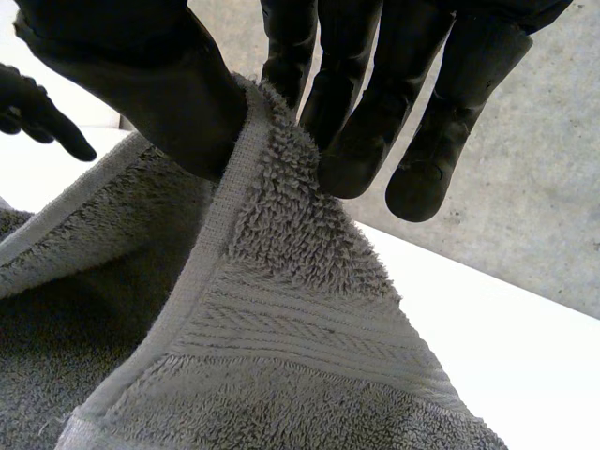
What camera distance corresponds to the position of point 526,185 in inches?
22.35

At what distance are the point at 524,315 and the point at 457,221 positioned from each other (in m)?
0.17

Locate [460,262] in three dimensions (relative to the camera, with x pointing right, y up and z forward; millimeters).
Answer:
(280, -70, 628)

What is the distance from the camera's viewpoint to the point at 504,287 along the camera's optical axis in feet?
1.92

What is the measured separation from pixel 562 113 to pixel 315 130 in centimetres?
56.5

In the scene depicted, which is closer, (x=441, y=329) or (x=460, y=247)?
(x=441, y=329)

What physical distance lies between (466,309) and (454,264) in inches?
4.91

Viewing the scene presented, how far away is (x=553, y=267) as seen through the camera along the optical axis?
57.3 cm

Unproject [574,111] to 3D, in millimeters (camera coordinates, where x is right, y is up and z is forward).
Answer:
(398, 159, 525)

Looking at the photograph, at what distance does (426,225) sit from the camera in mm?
643

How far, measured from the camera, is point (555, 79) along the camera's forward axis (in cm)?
52.7

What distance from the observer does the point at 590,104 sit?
51.6 centimetres

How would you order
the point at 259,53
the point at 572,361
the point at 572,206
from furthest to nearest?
1. the point at 259,53
2. the point at 572,206
3. the point at 572,361

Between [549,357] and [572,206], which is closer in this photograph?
[549,357]

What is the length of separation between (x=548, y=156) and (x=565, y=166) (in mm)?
27

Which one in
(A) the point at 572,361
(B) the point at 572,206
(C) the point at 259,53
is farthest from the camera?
(C) the point at 259,53

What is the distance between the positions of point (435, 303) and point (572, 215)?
258mm

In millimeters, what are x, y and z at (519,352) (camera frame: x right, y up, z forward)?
(265, -156, 435)

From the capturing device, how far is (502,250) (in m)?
0.60

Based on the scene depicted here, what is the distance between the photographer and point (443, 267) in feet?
1.98

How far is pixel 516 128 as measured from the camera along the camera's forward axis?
1.834ft

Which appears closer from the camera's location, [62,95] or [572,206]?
[572,206]

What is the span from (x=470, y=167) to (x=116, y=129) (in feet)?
2.49
